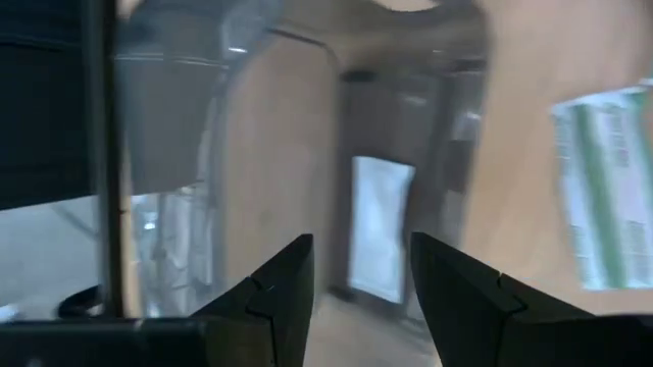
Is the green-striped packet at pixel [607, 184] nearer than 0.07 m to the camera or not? No.
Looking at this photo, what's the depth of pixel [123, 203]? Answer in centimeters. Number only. 36.0
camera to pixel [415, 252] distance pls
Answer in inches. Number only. 4.0
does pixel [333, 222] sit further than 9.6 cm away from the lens Yes.
